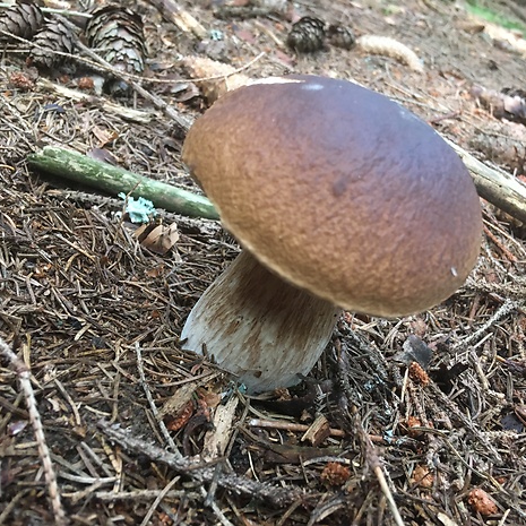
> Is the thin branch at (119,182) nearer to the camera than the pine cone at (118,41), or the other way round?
thin branch
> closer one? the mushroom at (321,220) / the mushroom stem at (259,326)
mushroom
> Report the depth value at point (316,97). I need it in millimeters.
268
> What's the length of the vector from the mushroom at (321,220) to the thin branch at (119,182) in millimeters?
183
